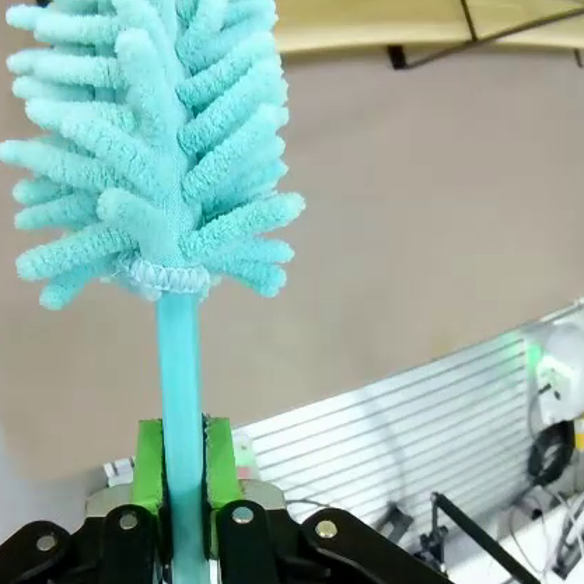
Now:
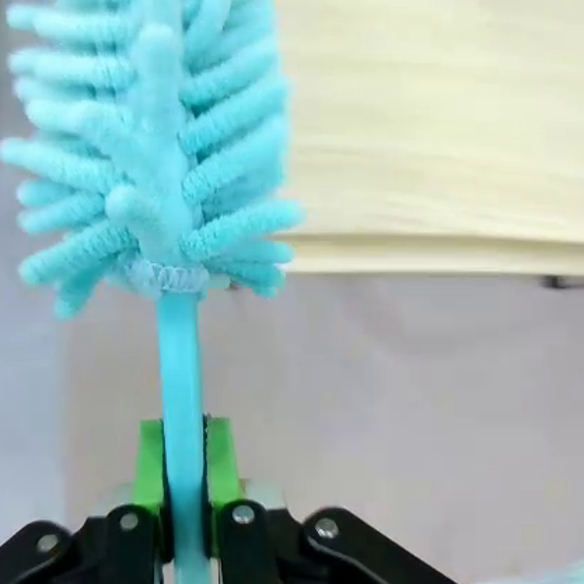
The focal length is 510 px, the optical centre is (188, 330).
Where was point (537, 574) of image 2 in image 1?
[456, 341]
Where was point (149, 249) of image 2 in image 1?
moved
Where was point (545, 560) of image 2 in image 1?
[461, 326]
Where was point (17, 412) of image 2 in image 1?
out of view
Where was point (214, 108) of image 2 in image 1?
moved
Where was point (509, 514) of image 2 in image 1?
[412, 286]
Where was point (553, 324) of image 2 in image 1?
[410, 100]
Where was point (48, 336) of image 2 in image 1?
out of view
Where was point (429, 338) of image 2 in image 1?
[289, 131]
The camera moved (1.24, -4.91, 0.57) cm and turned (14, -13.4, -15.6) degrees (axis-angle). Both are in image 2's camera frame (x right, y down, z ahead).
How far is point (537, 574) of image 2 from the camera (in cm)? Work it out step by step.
Match in image 1: (456, 341)
Lens distortion: too large to triangulate
Depth ≈ 53.2 cm
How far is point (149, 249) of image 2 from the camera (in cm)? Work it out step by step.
Match in image 1: it moved, so can't triangulate
Depth ≈ 10.6 cm
